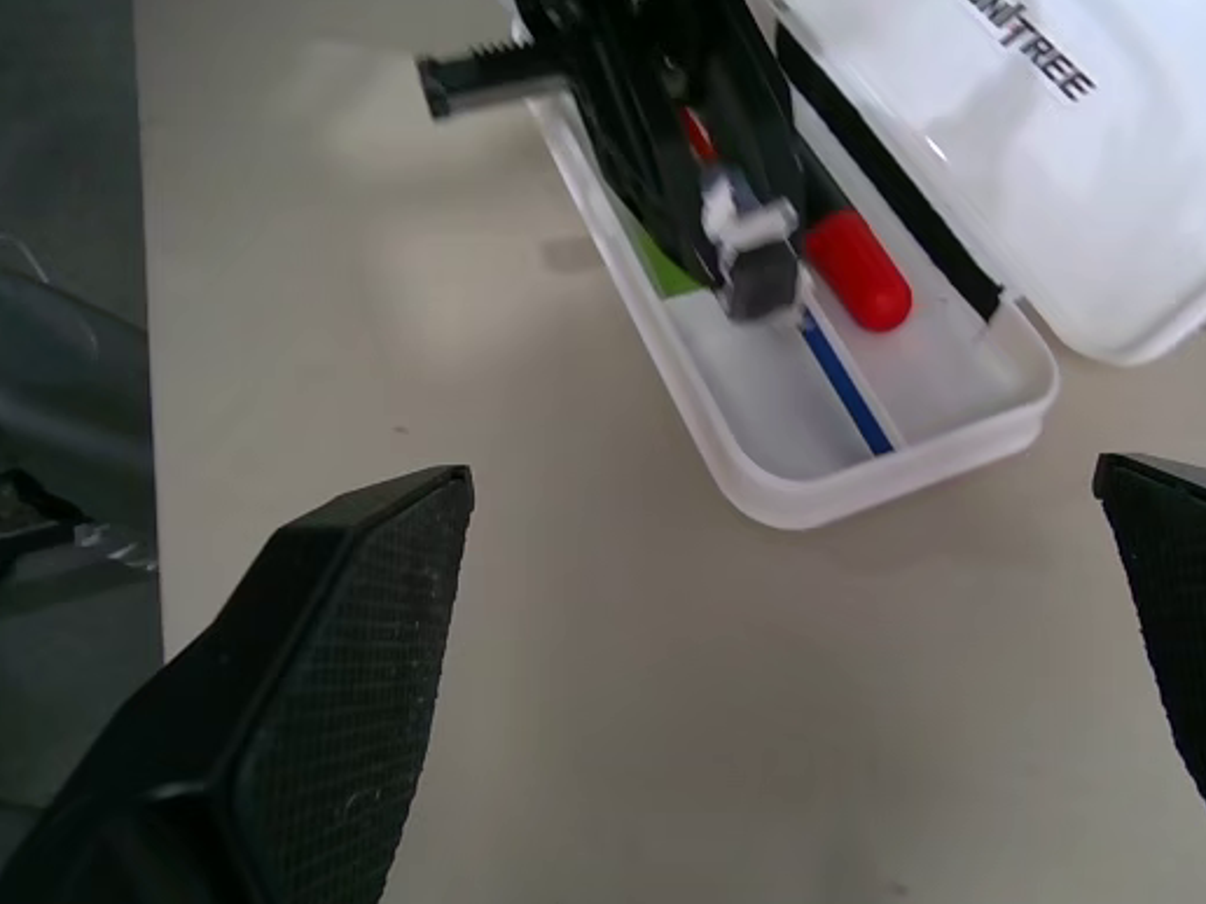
Scanning this image right to left, as in Arabic, would you reach the red marker near (861, 281) after or before the centre?
(a) after
(b) before
Answer: b
To hide the red marker near (861, 281), which half of the photo should you cover, the right or left?
(a) left
(b) right
Answer: b
